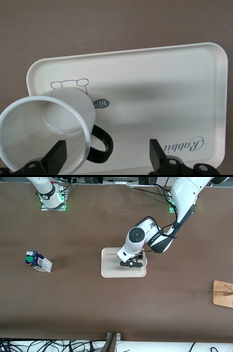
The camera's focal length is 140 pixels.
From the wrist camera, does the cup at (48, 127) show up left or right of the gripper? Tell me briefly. Left, judging by the image.
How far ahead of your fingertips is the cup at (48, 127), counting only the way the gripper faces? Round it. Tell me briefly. Roughly 6 centimetres.
